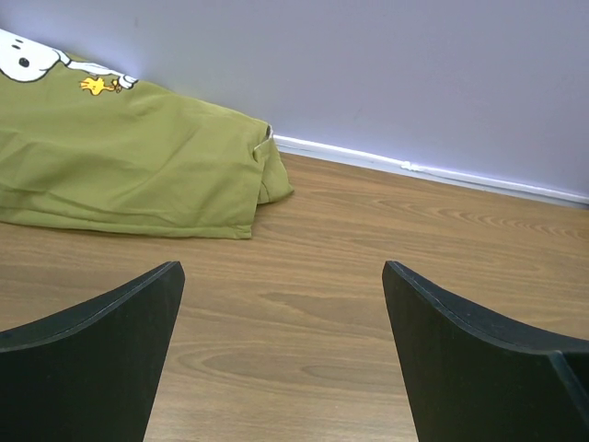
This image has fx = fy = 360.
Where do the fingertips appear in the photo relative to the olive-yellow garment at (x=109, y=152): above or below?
below
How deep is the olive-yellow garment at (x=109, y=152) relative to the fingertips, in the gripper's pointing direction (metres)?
0.230 meters
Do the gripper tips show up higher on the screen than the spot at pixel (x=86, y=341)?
yes
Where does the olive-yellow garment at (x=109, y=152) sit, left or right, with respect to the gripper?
left
